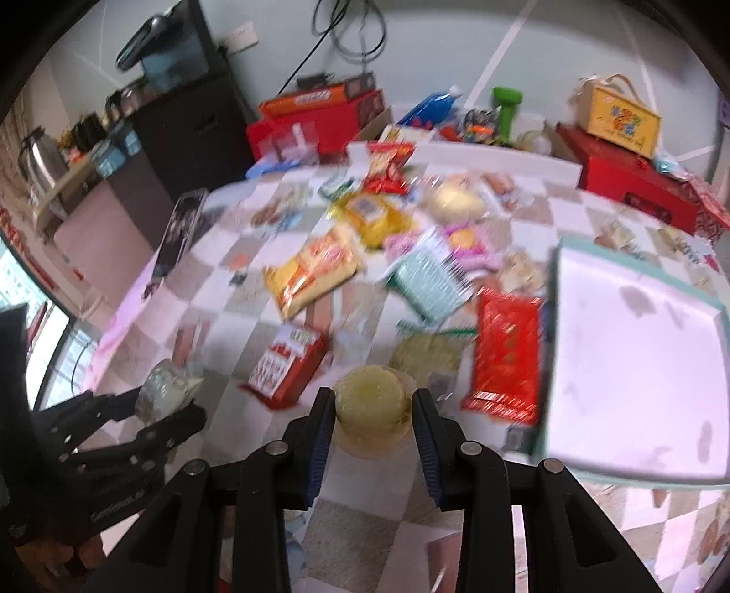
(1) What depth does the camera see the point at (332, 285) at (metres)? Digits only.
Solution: 0.270
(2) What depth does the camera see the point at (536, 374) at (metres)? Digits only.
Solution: 0.187
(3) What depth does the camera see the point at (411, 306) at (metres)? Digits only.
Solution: 0.256
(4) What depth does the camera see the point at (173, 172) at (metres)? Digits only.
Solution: 0.436
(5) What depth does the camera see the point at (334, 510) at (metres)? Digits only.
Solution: 0.167
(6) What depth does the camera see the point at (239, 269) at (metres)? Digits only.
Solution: 0.331
